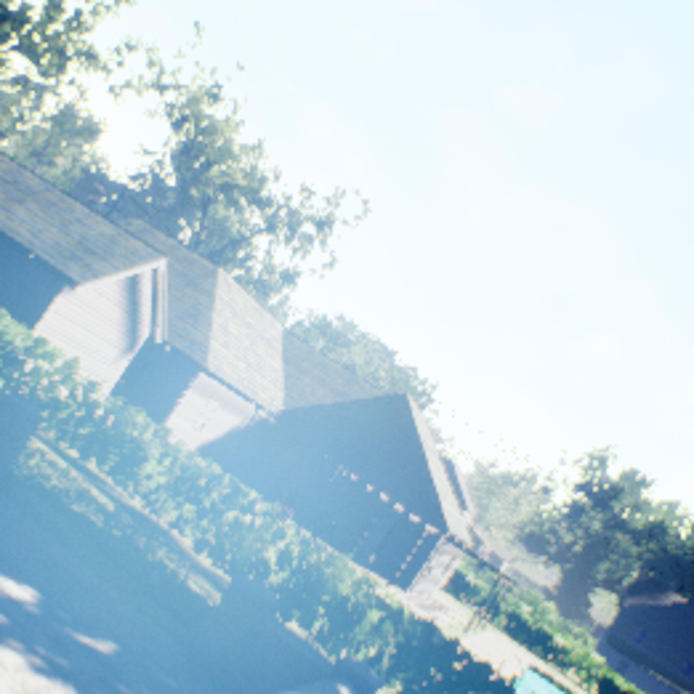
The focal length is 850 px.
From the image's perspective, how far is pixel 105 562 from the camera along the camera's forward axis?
999cm

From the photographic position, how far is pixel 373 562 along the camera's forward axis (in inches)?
1578

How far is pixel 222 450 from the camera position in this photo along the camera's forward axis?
39378 millimetres

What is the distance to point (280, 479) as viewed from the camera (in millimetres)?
42326

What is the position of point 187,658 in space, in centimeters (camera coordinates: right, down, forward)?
(-166, 318, 847)

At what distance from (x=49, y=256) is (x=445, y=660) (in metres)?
16.2

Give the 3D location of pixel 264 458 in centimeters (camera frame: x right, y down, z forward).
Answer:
(-437, 575, 4284)

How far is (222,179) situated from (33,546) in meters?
53.2

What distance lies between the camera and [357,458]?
41.7 metres

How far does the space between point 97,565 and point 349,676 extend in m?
3.43

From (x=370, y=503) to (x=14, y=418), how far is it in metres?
32.3

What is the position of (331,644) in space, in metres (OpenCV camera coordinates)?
(-0.39, 5.92, 16.64)

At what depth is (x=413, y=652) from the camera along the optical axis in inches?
644

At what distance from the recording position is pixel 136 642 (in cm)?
800

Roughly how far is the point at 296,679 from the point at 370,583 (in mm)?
9048

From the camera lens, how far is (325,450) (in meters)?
42.2

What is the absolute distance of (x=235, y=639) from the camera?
8.40m
